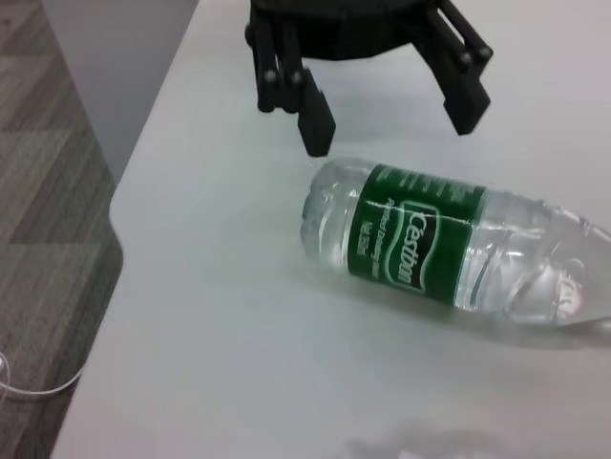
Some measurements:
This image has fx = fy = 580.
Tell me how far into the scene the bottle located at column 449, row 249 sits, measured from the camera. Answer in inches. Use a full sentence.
The distance from the camera to the bottle located at column 449, row 249 is 10.3 inches.
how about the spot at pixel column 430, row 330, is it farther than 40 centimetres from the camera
Nope.
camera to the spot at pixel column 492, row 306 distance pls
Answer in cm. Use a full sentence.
The camera is separated from the spot at pixel column 492, row 306 by 26.8 centimetres.
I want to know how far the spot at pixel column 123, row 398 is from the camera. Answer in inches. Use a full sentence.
Along the camera's viewing axis, the spot at pixel column 123, row 398 is 10.7 inches out.
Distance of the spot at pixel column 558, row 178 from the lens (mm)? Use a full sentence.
The distance from the camera to the spot at pixel column 558, row 178 is 363 millimetres.
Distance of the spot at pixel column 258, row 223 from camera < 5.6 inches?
Nope.
